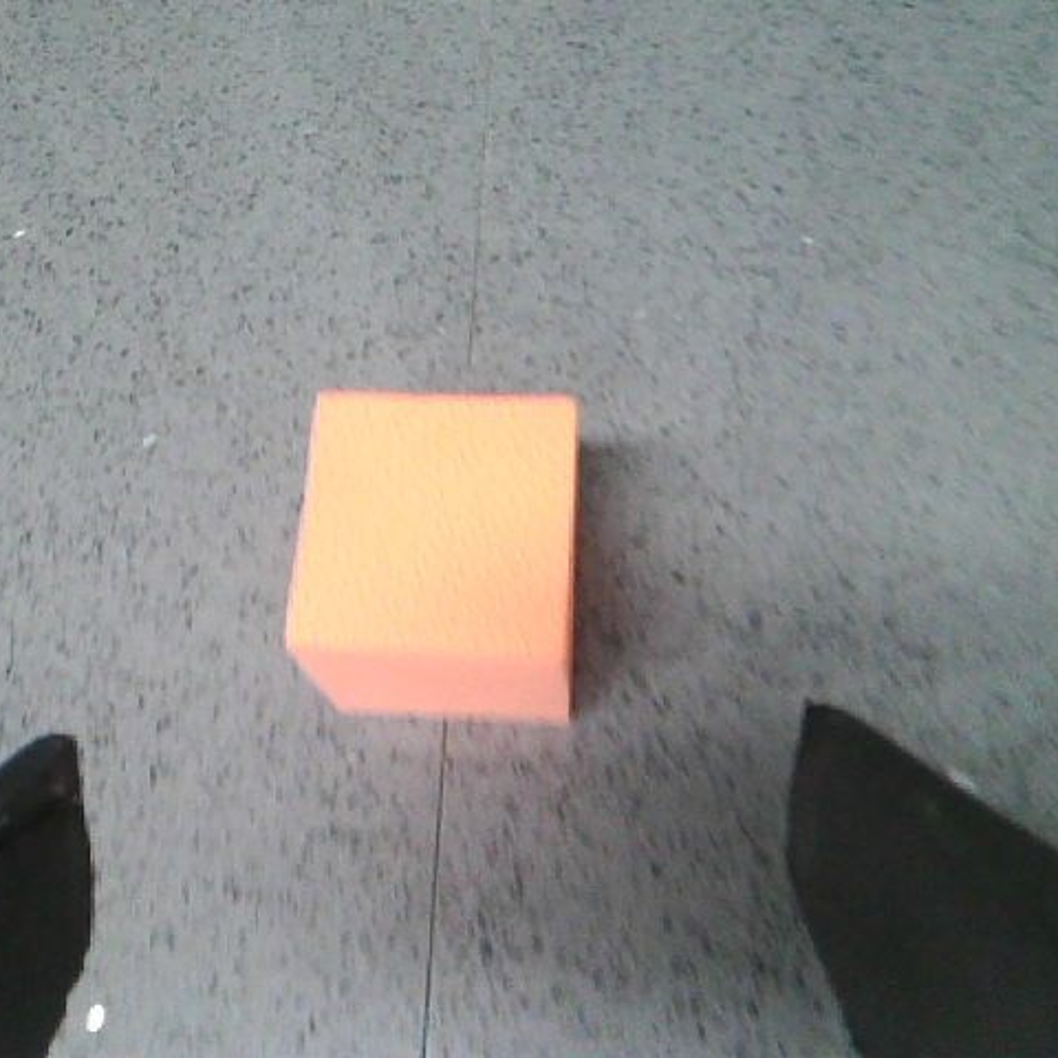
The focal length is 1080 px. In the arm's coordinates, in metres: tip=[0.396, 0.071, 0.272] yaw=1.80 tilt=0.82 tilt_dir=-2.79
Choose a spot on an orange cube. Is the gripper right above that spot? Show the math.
Orange cube: pixel (433, 567)
Spot straight below the gripper: (540, 926)
Gap right in the image ≈ -0.014 m
Gap up in the image ≈ 0.067 m
Image right, in the arm's axes = (cos(yaw), sin(yaw)) = (cos(1.80), sin(1.80)) = (-0.227, 0.974)
Image up, in the arm's axes = (-sin(yaw), cos(yaw)) = (-0.974, -0.227)
Move = gap right * image right + gap up * image up = -0.014 * (-0.227, 0.974) + 0.067 * (-0.974, -0.227) = (-0.062, -0.029) m
New position = tip + move = (0.396, 0.071) + (-0.062, -0.029) = (0.334, 0.042) m
Distance to move = sqrt((-0.062)^2 + (-0.029)^2) = 0.068 m
Lined up (within 0.02 m)? 0.068 >= 0.02, so no
